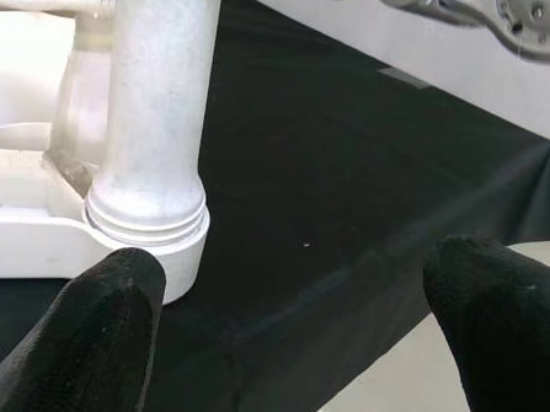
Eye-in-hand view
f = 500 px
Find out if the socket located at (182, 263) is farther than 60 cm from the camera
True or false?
False.

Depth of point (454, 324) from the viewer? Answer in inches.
It's roughly 3.5 in from the lens.

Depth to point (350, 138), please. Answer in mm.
I'd say 500 mm.

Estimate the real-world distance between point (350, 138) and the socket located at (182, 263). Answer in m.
0.278 m

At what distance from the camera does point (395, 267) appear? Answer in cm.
I'd estimate 38.1 cm.

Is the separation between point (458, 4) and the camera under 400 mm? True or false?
True.

